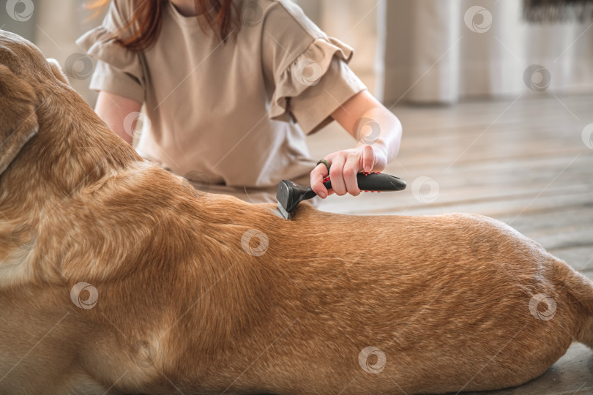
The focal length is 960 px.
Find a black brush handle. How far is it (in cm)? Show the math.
Location: (375, 182)
Edge pixels: (323, 182), (405, 183)
Size in pixels = √((405 - 323)² + (183 - 182)²) = 82 px
Physical size ≈ 9.6 cm
Distance = focal length · physical size / size in pixels = 960 · 9.6 / 82 = 112.4 cm
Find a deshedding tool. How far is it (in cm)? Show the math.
Location: (304, 192)
Edge pixels: (277, 198), (403, 181)
Size in pixels = √((403 - 277)² + (198 - 181)²) = 127 px
Physical size ≈ 14.9 cm
Distance = focal length · physical size / size in pixels = 960 · 14.9 / 127 = 112.6 cm
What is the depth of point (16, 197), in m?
1.027
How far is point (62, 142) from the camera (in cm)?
104.3
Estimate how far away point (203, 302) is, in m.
1.039
